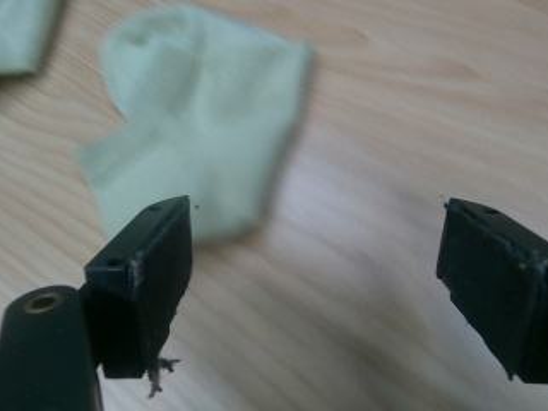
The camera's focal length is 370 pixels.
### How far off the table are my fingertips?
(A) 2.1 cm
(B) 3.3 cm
(A) 2.1 cm

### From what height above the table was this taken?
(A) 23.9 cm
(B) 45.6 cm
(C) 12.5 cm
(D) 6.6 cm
(C) 12.5 cm

